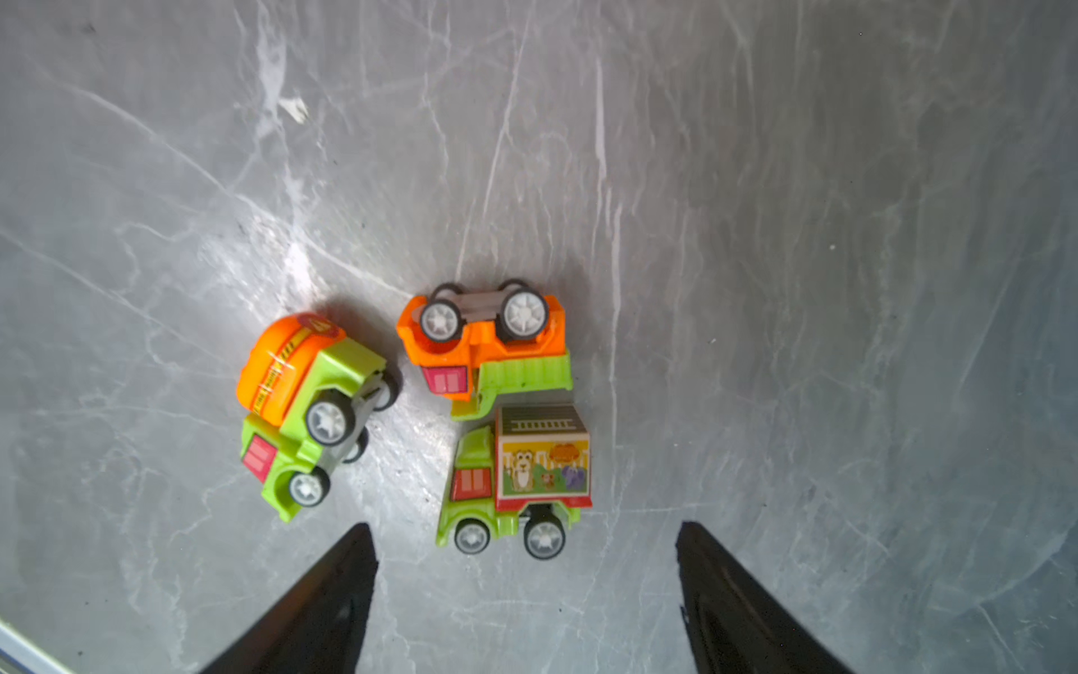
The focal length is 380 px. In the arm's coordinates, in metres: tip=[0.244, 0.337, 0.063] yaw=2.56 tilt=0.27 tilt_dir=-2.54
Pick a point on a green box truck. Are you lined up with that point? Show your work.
Green box truck: at (512, 484)
Spot straight below the gripper: (522, 489)
Error right in the picture: about -0.003 m
Error up in the picture: about 0.001 m
Picture right, in the arm's axes = (cos(yaw), sin(yaw)) = (cos(2.56), sin(2.56)) = (-0.836, 0.549)
Picture up, in the arm's axes = (-sin(yaw), cos(yaw)) = (-0.549, -0.836)
Move = error right * picture right + error up * picture up = -0.003 * (-0.836, 0.549) + 0.001 * (-0.549, -0.836) = (0.002, -0.002) m
New position = tip + move = (0.244, 0.337) + (0.002, -0.002) = (0.246, 0.335) m
Distance to move = sqrt(0.002^2 + (-0.002)^2) = 0.003 m
Lined up (within 0.02 m)? 0.003 < 0.02, so yes
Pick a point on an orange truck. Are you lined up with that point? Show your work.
Orange truck: at (484, 344)
Spot straight below the gripper: (522, 489)
Error right in the picture: about -0.011 m
Error up in the picture: about 0.043 m
Picture right, in the arm's axes = (cos(yaw), sin(yaw)) = (cos(2.56), sin(2.56)) = (-0.836, 0.549)
Picture up, in the arm's axes = (-sin(yaw), cos(yaw)) = (-0.549, -0.836)
Move = error right * picture right + error up * picture up = -0.011 * (-0.836, 0.549) + 0.043 * (-0.549, -0.836) = (-0.014, -0.042) m
New position = tip + move = (0.244, 0.337) + (-0.014, -0.042) = (0.230, 0.295) m
Distance to move = sqrt((-0.014)^2 + (-0.042)^2) = 0.044 m
Lined up (within 0.02 m)? 0.044 >= 0.02, so no
